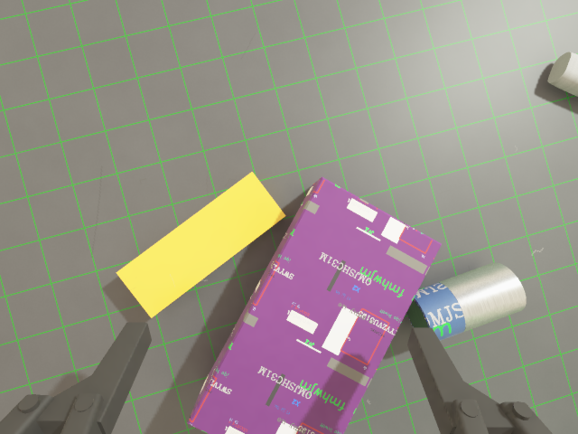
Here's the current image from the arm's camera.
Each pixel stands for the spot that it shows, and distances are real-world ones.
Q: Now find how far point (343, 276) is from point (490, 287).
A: 3 in
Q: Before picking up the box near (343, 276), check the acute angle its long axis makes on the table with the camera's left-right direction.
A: 61°
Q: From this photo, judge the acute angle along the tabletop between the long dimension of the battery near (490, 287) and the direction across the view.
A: 18°
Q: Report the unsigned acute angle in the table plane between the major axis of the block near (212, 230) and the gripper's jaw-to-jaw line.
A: 39°
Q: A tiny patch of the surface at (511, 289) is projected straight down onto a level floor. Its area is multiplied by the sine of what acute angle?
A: 78°
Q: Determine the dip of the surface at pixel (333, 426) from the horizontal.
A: 0°
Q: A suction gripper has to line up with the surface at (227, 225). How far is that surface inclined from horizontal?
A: 0°
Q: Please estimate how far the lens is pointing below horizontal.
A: 86°
